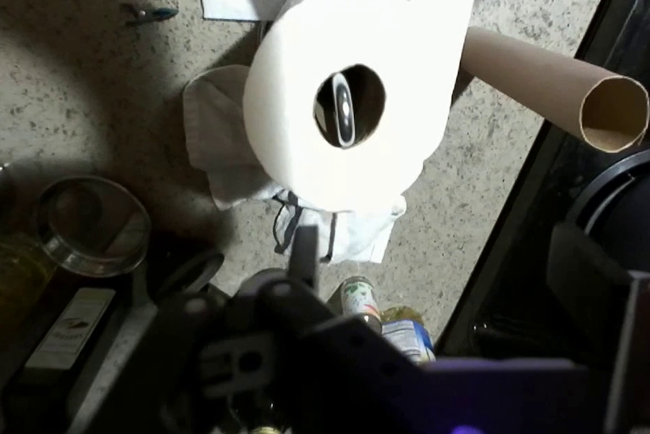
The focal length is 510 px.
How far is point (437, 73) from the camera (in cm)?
27.8
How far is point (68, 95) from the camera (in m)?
0.544
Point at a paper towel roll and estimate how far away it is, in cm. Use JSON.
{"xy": [345, 30], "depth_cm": 25.8}
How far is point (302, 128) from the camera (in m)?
0.278
